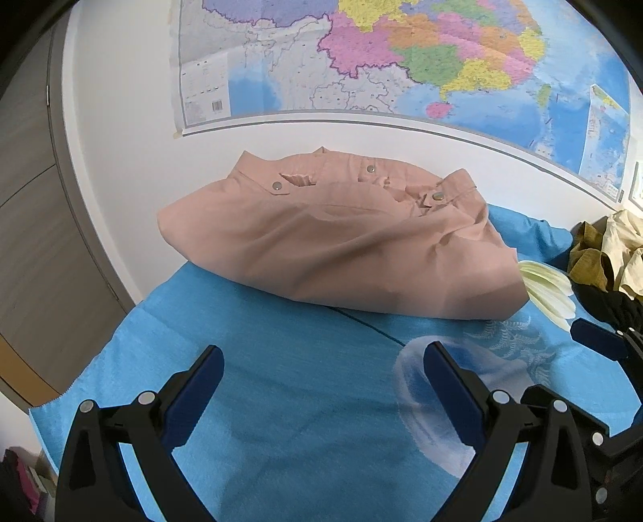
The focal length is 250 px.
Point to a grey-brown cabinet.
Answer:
(36, 225)

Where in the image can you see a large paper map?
(402, 60)

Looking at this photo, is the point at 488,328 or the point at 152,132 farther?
the point at 152,132

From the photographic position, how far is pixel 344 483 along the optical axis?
0.127 meters

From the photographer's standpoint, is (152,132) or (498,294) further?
(152,132)

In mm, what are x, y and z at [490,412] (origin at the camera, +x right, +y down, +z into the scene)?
(55, 45, 56)

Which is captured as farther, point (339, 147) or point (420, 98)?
point (339, 147)

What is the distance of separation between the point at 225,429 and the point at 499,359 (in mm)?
263

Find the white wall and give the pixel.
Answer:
(121, 121)

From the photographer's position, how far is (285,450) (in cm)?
14.8

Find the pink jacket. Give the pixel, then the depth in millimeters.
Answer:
(342, 241), 263 millimeters

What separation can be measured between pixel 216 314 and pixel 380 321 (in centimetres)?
17.5

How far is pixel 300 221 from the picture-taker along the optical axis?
0.930 feet

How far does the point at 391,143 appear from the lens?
362 millimetres

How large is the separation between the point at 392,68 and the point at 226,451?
0.515 metres

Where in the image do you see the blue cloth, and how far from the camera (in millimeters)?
[281, 361], 210 millimeters

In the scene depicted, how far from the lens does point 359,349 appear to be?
0.717ft

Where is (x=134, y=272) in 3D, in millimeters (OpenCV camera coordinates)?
(-915, -2, 968)

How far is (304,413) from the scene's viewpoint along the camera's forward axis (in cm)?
17.3

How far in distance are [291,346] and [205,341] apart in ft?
0.294

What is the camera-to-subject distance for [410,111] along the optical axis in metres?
0.315

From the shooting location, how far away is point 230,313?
254mm
